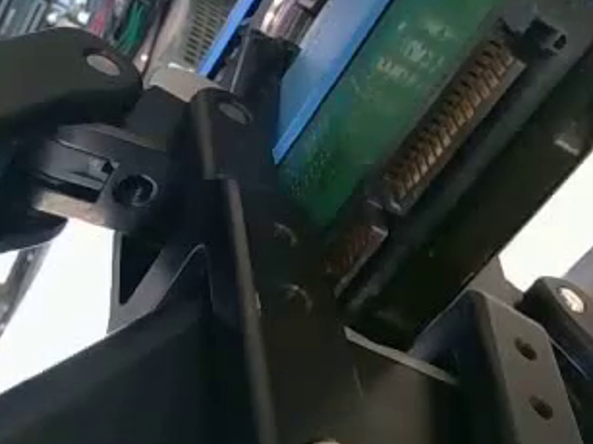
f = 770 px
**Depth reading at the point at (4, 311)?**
Around 447 millimeters.

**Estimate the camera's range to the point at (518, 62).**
Around 98 millimeters.

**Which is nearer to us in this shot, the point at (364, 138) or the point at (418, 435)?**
The point at (418, 435).

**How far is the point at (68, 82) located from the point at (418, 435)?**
Around 62 millimeters.

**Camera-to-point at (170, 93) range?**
Around 121 millimeters.

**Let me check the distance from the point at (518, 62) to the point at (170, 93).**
Around 54 millimeters.

